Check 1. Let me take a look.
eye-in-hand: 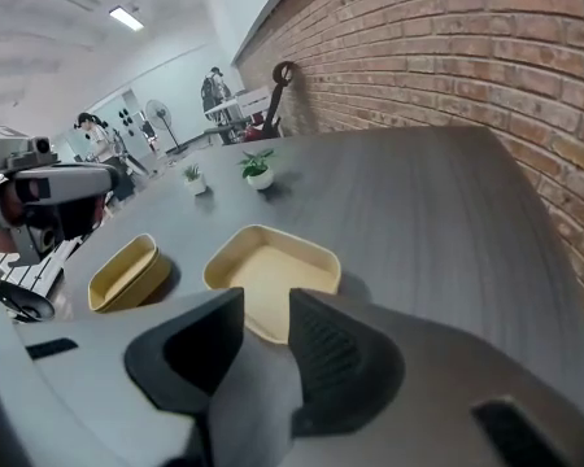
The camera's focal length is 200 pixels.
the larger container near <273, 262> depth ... 11.4 inches
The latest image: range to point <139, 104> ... 125.1 inches
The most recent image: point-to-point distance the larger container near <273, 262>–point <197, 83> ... 205.2 inches
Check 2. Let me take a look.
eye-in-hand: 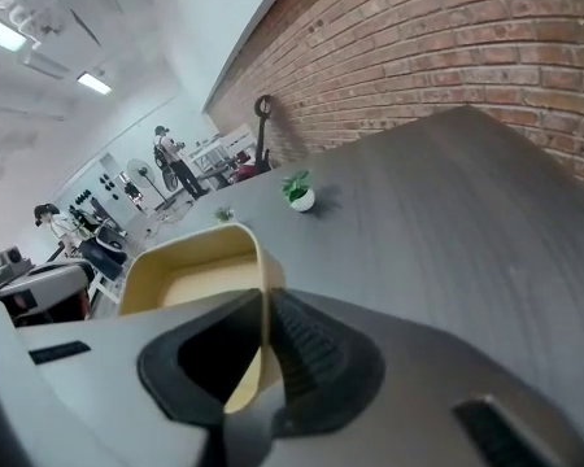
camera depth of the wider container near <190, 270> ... 6.8 inches
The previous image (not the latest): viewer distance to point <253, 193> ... 17.0 inches
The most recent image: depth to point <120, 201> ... 155.9 inches
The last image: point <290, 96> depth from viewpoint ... 45.5 inches
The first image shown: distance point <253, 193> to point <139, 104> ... 212.5 inches
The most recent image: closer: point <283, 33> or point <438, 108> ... point <438, 108>
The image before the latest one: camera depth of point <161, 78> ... 118.4 inches
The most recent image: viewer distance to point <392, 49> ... 18.5 inches
